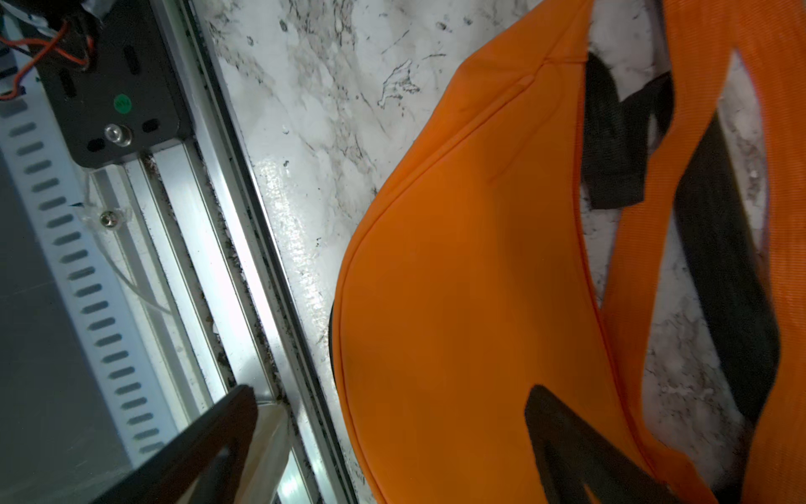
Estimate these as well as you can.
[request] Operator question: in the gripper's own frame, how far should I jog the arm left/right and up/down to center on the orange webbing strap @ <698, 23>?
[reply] It's 16.4 centimeters right and 12.0 centimeters up in the gripper's frame.
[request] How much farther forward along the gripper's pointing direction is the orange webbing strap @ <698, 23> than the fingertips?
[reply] 12.4 centimeters in the pointing direction.
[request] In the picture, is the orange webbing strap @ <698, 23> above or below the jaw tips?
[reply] In the picture, the orange webbing strap @ <698, 23> is above the jaw tips.
